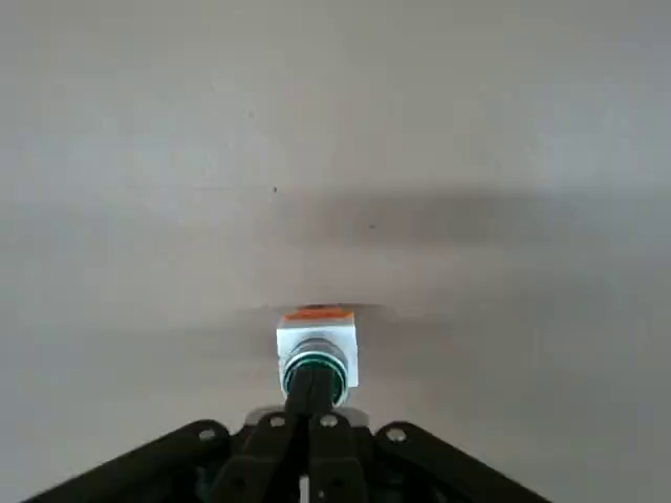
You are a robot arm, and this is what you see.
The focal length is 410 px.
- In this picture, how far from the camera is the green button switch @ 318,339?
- Close to 0.188 meters.
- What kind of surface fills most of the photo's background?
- A plain, smooth, pale surface
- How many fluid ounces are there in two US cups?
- There are 16 US fluid ounces in two US cups.
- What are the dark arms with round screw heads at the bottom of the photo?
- They are parts of the gripper.
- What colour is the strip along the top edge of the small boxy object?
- Orange
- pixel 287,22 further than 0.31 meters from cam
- no
